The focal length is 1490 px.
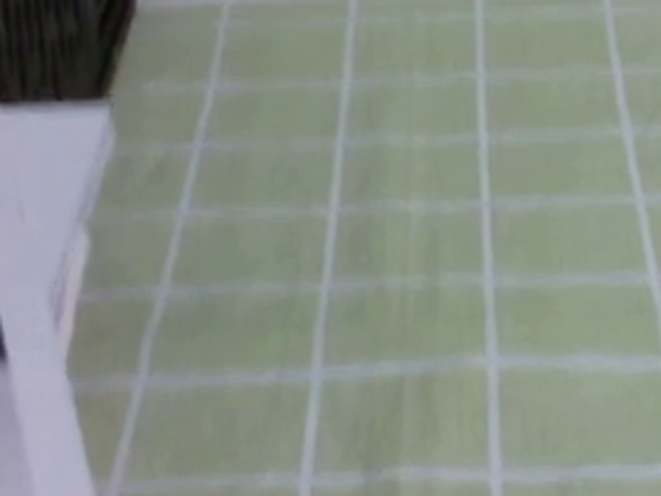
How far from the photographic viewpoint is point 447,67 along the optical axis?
0.512 meters

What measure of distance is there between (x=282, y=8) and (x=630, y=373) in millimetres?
230

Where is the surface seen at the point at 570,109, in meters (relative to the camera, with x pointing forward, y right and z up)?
(0.486, 0.079, 0.045)

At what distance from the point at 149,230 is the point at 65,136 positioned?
16.2 cm

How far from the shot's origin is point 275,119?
1.612 ft

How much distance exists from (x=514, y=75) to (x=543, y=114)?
27 mm

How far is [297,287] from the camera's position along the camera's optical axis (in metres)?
0.419

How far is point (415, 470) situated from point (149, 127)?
0.180m

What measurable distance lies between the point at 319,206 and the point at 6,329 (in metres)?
0.220

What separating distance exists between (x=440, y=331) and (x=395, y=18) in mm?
177

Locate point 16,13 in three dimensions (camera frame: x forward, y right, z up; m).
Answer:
(0.425, -0.087, 0.065)

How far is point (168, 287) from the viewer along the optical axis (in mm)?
422

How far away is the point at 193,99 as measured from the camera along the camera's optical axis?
19.86 inches

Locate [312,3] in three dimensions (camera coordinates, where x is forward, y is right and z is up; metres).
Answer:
(0.554, -0.007, 0.090)

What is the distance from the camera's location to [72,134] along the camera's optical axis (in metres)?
0.285

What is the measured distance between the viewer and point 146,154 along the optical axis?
47.9cm

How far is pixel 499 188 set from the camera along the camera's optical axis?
0.453m

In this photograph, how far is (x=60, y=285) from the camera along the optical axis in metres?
0.259
